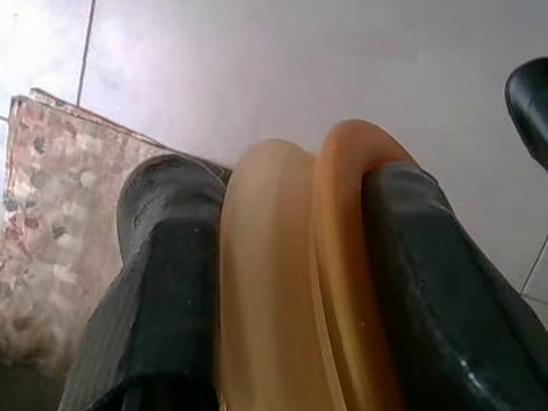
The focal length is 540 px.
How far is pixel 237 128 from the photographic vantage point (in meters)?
0.65

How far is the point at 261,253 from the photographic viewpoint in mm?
75

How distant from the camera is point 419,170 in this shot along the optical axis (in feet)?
0.28

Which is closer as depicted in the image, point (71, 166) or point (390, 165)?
point (390, 165)

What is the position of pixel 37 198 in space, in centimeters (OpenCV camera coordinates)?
(-33.5, -0.9, 74.6)

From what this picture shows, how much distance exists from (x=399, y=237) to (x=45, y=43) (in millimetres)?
717

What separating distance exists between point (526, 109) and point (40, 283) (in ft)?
2.25

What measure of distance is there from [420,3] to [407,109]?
0.12 metres

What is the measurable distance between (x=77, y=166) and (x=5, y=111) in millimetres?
132

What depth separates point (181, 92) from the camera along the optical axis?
2.153ft

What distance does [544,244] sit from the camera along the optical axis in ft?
2.00

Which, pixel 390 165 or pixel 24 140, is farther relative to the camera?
pixel 24 140

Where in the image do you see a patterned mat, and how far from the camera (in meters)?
(55,220), 0.750 meters

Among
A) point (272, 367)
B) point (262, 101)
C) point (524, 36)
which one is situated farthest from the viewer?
point (262, 101)

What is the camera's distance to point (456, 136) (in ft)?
1.95

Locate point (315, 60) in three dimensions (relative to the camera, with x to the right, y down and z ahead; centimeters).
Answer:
(4.8, -16.6, 60.7)

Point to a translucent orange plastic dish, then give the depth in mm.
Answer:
(333,289), 70 mm

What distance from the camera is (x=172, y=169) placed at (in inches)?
3.94

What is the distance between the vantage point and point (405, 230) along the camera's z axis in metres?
0.07
